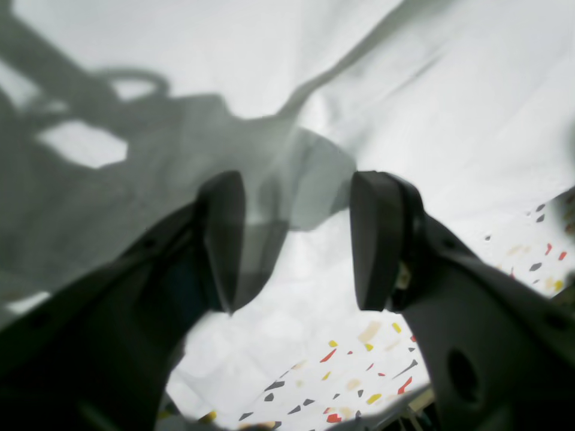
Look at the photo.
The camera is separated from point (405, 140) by 0.144 metres.
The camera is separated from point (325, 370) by 0.211 metres.
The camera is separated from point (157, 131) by 0.115 metres.
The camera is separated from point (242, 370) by 0.185 metres.
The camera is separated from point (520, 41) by 0.137 metres.
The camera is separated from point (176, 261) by 0.083 metres.
